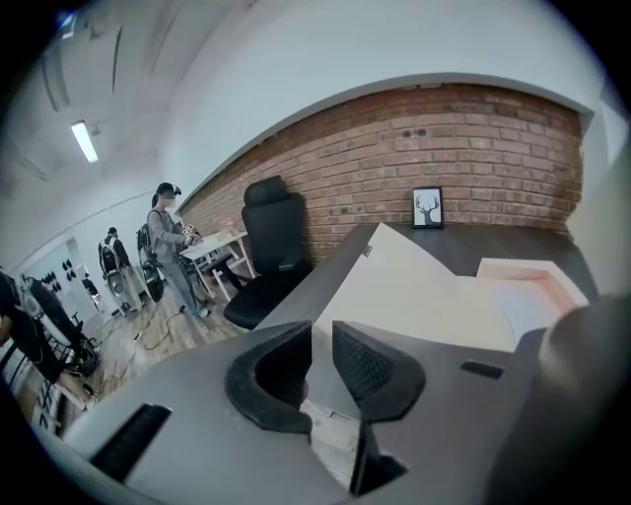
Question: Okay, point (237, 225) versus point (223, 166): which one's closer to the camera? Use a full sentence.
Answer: The nearer to the camera, of point (237, 225) and point (223, 166), is point (223, 166).

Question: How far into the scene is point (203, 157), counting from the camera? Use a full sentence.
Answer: The estimated depth of point (203, 157) from the camera is 113.3 cm.

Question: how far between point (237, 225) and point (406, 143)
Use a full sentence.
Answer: The Euclidean distance from point (237, 225) to point (406, 143) measures 164.8 cm.

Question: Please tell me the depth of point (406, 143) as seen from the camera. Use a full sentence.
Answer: The distance between the camera and point (406, 143) comes out to 54.0 cm.

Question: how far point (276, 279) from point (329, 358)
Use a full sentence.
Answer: The distance separating point (276, 279) and point (329, 358) is roughly 89.2 cm.

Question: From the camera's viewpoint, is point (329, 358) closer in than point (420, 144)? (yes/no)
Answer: Yes

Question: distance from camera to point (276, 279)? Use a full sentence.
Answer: The distance between the lens and point (276, 279) is 103.9 cm.

